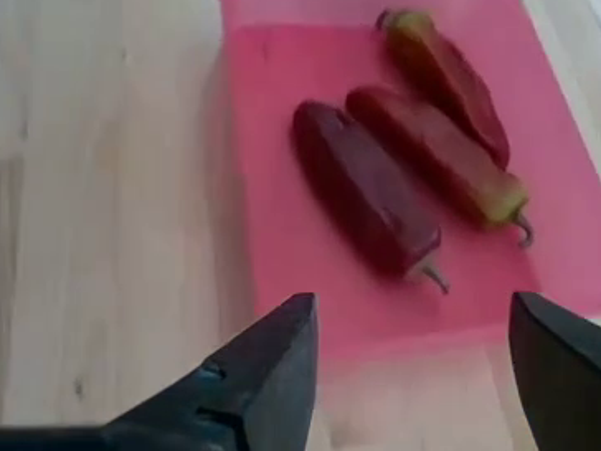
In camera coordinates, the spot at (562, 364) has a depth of 7.8 cm.
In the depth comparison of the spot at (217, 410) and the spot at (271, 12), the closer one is the spot at (217, 410).
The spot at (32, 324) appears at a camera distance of 26.8 cm.
